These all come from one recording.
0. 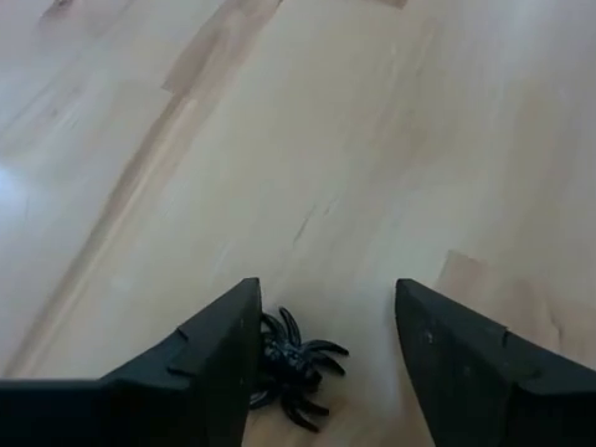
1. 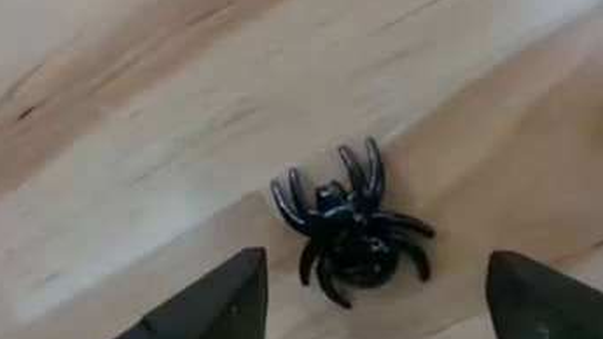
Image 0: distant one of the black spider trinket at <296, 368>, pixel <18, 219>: pixel <18, 219>
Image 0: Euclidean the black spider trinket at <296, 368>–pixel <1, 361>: 8.4 cm
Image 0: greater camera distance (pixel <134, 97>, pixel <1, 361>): pixel <134, 97>
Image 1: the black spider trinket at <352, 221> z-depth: 10.5 cm
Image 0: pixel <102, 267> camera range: 12.0 cm
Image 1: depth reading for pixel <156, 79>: 10.7 cm
